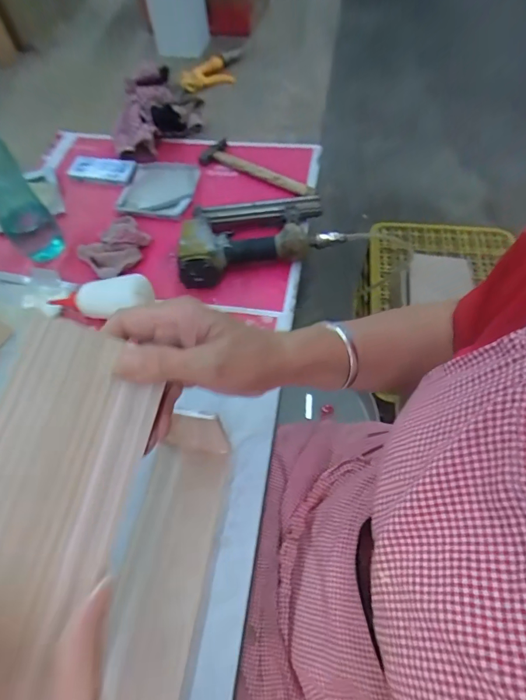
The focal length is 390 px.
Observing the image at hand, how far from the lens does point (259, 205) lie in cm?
65.6

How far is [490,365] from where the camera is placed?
0.238 m

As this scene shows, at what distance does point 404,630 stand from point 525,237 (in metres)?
0.259

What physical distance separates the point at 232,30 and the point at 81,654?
54.98 inches

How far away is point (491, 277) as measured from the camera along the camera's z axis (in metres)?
0.312

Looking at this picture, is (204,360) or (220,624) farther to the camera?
(220,624)

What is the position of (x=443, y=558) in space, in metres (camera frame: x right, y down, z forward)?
(0.098, 0.113, 0.214)

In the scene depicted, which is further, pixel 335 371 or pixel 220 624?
pixel 220 624

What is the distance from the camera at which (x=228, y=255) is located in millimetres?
586

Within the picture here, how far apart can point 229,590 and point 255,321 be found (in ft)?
1.083

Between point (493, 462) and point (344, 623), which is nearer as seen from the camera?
point (493, 462)

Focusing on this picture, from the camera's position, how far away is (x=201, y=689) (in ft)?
1.183

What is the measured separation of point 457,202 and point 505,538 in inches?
66.01

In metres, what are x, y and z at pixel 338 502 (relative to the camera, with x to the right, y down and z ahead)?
(0.089, 0.180, 0.466)

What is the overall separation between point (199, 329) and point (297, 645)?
0.353 meters

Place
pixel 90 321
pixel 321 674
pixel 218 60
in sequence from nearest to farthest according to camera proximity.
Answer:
pixel 321 674 < pixel 90 321 < pixel 218 60

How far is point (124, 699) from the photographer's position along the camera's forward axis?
13.90 inches

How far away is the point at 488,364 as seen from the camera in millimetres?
240

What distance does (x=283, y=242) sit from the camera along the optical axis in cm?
58.3

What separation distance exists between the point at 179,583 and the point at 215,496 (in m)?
0.088

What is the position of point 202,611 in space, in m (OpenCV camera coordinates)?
(-0.060, 0.258, 0.388)

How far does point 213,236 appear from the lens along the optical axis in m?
0.596

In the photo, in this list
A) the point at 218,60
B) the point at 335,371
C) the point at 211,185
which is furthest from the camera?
the point at 218,60
